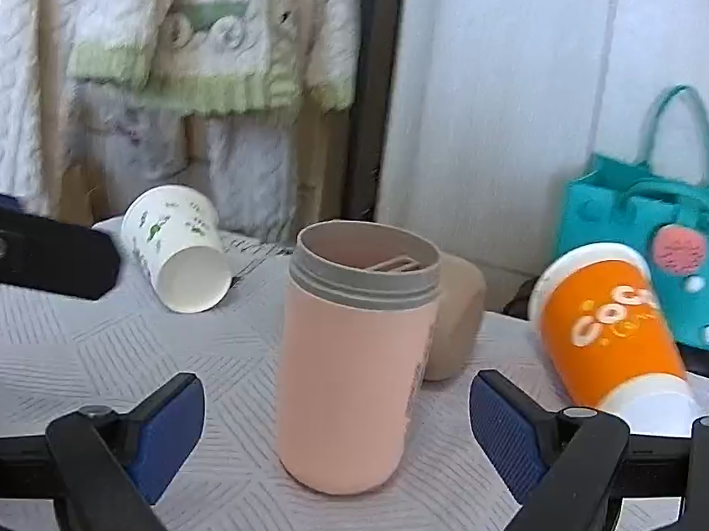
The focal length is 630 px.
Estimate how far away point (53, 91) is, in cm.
95.3
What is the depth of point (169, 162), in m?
1.422
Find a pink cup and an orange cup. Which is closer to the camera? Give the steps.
Pink cup: pixel (361, 304), depth ≈ 22.7 cm
Orange cup: pixel (598, 319), depth ≈ 33.4 cm
Comparison: 22.7 < 33.4
Answer: pink cup
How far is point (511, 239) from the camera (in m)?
1.055
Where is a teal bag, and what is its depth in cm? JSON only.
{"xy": [617, 202], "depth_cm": 77.8}
